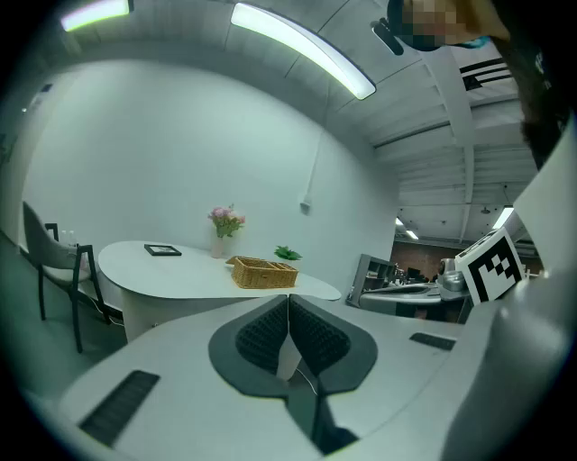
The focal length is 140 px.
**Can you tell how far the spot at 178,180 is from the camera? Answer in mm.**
The camera is 756 millimetres from the spot at 178,180.

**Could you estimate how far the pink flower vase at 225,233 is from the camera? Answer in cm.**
Maybe 80.9 centimetres.

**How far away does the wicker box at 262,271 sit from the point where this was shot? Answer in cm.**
Roughly 57.6 centimetres.

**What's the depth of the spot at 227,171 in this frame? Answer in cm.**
Its depth is about 91.1 centimetres.

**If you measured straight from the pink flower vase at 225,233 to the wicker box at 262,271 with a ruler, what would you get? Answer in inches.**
Around 15.7 inches.

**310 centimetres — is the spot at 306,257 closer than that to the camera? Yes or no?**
Yes

